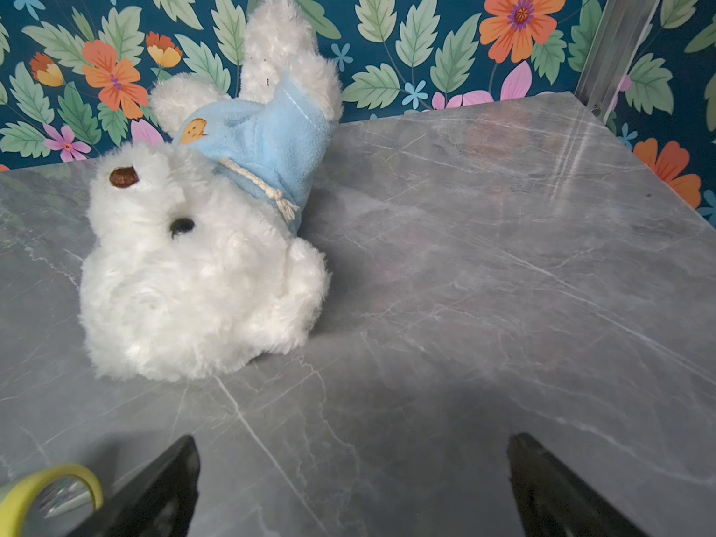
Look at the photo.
How far must the jaws travel forward to reach the level of the white plush bear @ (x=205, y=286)? [cm] A rough figure will do.

Around 6 centimeters to go.

Relative to the gripper, how far over to the left or right is the white plush bear? [cm] A rough figure will do.

It comes to 7 centimeters left.

